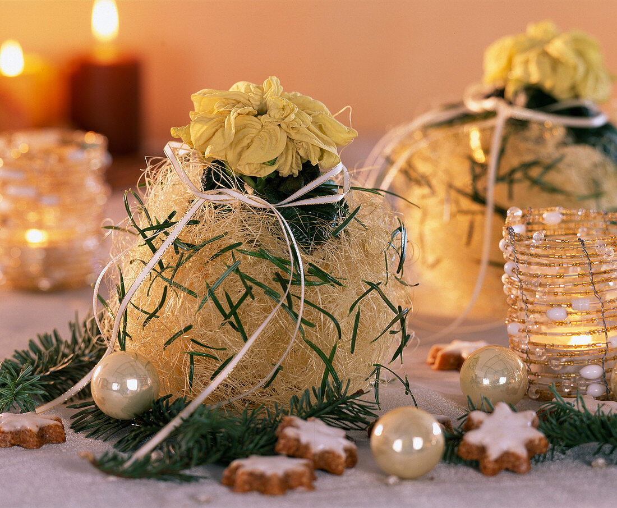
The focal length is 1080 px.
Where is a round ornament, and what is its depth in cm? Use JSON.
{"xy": [407, 442], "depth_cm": 41.9}
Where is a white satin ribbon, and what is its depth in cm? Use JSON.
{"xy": [198, 201], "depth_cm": 46.6}
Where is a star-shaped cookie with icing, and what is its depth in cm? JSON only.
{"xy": [502, 439], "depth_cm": 43.2}
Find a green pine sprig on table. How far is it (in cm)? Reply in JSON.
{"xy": [213, 430], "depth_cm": 44.1}
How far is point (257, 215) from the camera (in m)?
0.469
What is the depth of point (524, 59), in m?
0.670
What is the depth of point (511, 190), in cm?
64.8
